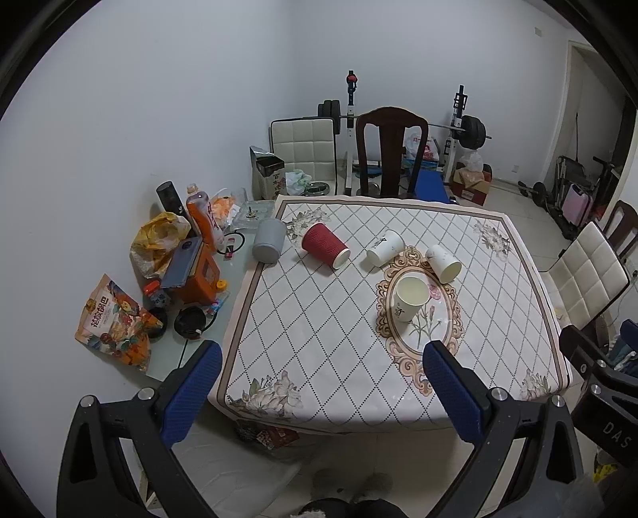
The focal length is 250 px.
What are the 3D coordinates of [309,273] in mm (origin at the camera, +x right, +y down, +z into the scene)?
(-29, 9, 625)

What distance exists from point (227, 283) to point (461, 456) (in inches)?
49.91

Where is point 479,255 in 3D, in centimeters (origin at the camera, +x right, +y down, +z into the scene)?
(48.0, -4.5, 62.9)

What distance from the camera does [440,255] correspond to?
561 mm

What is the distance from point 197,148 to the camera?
696 millimetres

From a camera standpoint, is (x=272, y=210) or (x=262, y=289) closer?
(x=262, y=289)

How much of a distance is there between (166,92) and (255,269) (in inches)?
24.07

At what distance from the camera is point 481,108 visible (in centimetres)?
164.3

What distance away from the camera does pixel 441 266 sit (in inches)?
21.46

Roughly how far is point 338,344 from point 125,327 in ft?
1.584

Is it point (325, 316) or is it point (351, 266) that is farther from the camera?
point (351, 266)

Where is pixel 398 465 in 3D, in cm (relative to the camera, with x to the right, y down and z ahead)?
(34.7, 87.2, 79.7)

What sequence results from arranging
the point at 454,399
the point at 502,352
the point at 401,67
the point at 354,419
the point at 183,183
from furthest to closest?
the point at 401,67, the point at 183,183, the point at 502,352, the point at 354,419, the point at 454,399

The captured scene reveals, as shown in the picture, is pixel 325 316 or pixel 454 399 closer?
pixel 454 399

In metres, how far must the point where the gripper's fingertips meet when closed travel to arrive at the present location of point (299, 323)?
0.415

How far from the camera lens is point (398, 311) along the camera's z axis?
0.498 metres

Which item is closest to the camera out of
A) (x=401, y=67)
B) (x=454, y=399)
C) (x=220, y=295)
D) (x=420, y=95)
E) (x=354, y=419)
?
(x=454, y=399)

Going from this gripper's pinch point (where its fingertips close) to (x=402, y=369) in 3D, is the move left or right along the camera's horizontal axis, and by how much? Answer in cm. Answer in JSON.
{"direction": "right", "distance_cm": 16.6}

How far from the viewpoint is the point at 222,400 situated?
42.4 cm

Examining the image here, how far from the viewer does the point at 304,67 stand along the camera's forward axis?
1.640m

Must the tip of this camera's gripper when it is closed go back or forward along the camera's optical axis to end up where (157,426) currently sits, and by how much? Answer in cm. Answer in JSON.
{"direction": "back", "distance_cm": 7.6}

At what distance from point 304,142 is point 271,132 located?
217 millimetres

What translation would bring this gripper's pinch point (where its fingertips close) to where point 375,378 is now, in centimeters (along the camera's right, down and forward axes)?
(10.9, 17.9, 31.2)

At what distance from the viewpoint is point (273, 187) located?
1216 millimetres

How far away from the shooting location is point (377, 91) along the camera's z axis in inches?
69.46

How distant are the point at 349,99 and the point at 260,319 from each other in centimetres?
196.9

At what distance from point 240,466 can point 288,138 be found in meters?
1.585
